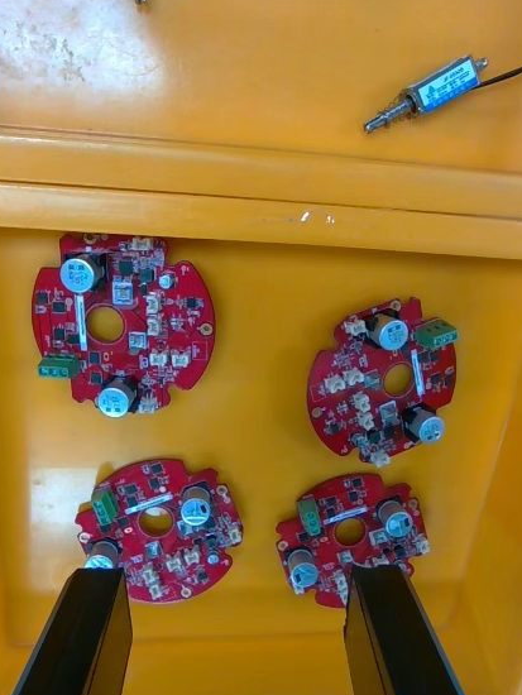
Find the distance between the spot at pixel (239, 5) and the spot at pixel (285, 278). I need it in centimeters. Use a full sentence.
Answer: The distance from the spot at pixel (239, 5) to the spot at pixel (285, 278) is 12 cm.
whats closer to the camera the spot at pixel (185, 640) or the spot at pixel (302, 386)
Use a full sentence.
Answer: The nearer to the camera, of the spot at pixel (185, 640) and the spot at pixel (302, 386), is the spot at pixel (302, 386).
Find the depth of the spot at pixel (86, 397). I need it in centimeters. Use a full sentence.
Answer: Along the camera's viewing axis, the spot at pixel (86, 397) is 25 cm out.
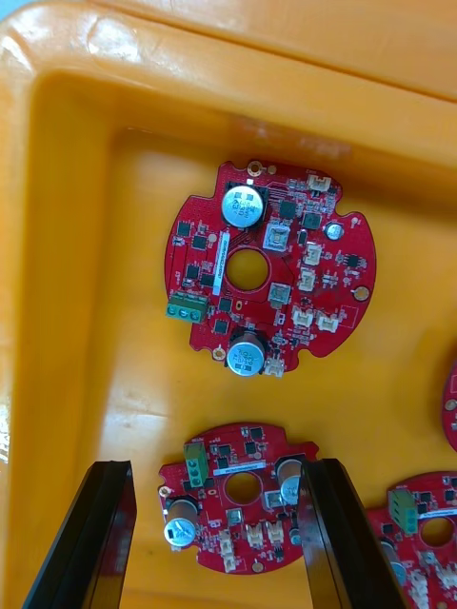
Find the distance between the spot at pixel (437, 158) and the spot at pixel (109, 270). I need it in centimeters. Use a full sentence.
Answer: The distance from the spot at pixel (437, 158) to the spot at pixel (109, 270) is 13 cm.
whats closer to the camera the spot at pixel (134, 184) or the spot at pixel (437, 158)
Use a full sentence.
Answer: The nearer to the camera, of the spot at pixel (134, 184) and the spot at pixel (437, 158), is the spot at pixel (437, 158).
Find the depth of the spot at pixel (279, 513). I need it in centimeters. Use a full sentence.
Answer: Along the camera's viewing axis, the spot at pixel (279, 513) is 20 cm out.
